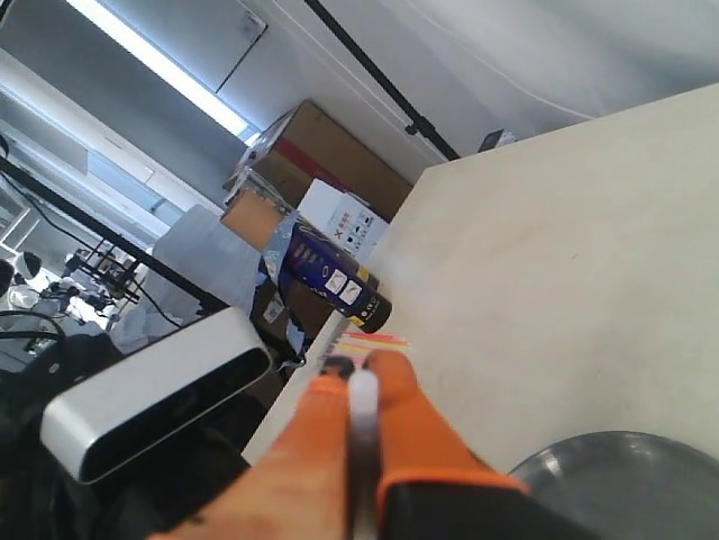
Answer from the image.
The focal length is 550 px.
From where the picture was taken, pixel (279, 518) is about 63 mm away.
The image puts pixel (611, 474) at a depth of 385 mm.
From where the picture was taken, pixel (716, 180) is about 494 mm away.
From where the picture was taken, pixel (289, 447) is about 81 mm away.
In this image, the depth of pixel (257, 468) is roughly 76 mm.
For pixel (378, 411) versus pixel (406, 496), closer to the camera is pixel (406, 496).
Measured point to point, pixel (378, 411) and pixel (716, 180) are 517 mm apart.
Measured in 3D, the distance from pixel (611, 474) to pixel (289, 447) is 379 mm.
